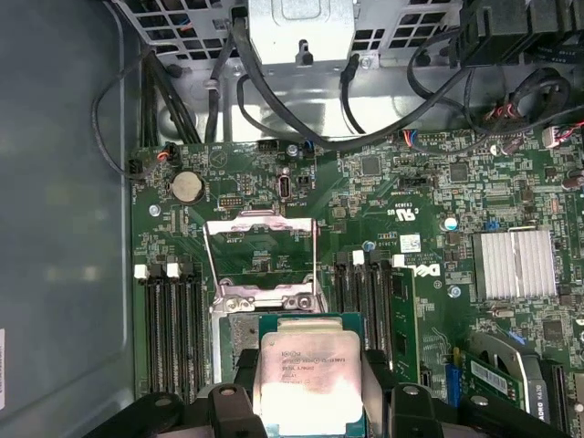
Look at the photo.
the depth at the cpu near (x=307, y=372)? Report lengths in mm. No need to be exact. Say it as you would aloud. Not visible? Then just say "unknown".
one hundred fifty-two millimetres

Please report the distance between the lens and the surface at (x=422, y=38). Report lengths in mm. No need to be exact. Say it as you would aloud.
two hundred forty-three millimetres

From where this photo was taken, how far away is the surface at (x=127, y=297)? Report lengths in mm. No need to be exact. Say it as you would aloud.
two hundred thirty-three millimetres

